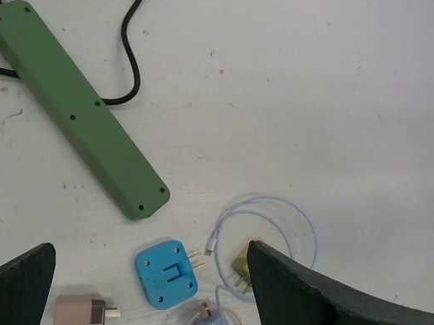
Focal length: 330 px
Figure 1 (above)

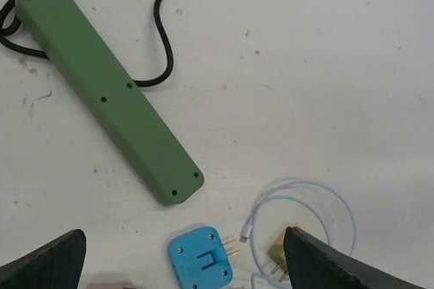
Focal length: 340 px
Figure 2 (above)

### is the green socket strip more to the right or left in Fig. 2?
left

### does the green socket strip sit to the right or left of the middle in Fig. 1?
left

